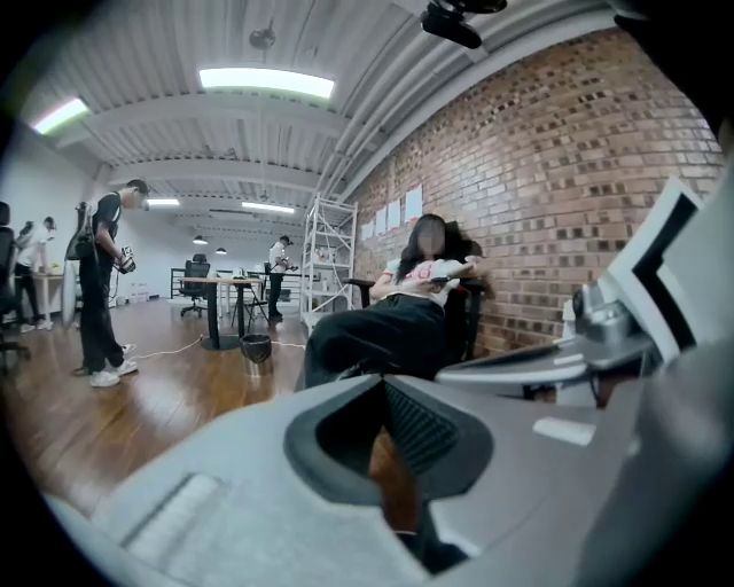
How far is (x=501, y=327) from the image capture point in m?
0.726

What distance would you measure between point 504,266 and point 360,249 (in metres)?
1.685

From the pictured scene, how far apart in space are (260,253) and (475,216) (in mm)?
4741

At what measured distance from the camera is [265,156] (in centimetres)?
212.3

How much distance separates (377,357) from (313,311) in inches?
93.70

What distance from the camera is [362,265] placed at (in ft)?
6.777

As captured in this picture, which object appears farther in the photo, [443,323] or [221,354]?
[221,354]

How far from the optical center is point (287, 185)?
258.2 cm

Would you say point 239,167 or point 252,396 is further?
point 239,167

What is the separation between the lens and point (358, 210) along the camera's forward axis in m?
2.277

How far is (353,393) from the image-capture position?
8.4 cm

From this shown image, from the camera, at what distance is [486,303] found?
805 mm

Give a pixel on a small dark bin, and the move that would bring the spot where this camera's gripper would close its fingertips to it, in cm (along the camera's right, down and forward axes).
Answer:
(257, 347), offset (-81.5, 35.0, 92.3)

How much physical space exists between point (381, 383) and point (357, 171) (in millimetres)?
3018

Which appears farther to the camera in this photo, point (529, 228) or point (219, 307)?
point (219, 307)

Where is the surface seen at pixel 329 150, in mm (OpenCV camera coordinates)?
(-676, -2138, 2180)

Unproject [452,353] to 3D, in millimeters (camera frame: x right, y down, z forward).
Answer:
(287, 233, 578)

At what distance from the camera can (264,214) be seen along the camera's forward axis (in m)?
3.781
